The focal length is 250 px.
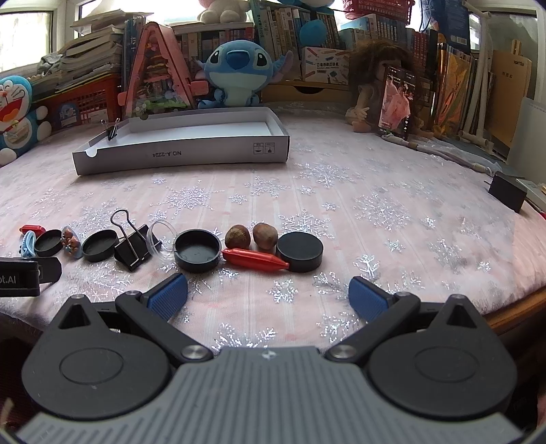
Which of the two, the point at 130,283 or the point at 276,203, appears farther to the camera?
the point at 276,203

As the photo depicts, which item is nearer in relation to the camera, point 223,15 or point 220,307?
point 220,307

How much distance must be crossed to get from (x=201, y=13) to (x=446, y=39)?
0.742 meters

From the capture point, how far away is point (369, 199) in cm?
25.4

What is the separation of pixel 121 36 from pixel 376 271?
777mm

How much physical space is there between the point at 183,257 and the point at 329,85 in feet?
1.948

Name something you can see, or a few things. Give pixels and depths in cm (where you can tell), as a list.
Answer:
- black lid (197, 250): 17.6 cm
- red capsule (254, 259): 16.7 cm
- black puck (299, 251): 17.2 cm
- doll (370, 85): 50.4 cm
- small black block (507, 195)
- binder clip (111, 131): 38.1 cm

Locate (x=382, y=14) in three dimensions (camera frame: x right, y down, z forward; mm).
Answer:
(320, -579, 497)

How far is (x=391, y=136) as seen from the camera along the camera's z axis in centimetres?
45.8

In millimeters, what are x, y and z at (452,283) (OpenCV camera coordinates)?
(139, 51, 153)

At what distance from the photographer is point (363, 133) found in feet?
1.603

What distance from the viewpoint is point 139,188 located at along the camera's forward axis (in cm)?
25.7

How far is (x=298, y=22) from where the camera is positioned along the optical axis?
1.776 ft

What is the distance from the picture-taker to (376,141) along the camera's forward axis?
0.435 meters

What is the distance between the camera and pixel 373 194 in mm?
264

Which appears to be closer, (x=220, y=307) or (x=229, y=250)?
(x=220, y=307)

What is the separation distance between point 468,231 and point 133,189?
368mm

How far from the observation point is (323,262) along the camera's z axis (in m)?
0.177
